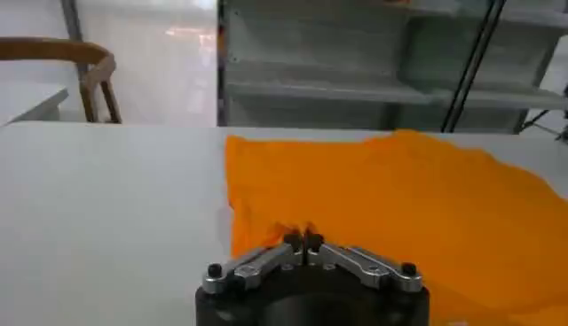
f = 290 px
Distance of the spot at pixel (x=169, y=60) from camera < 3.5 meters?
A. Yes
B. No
A
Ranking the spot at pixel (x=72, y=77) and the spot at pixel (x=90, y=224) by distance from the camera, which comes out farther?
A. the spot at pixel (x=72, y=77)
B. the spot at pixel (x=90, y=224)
A
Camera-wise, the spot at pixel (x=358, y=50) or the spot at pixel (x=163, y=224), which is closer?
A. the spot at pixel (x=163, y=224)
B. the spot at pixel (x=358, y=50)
A
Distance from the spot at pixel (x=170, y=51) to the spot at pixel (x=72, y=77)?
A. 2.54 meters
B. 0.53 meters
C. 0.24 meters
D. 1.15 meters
B
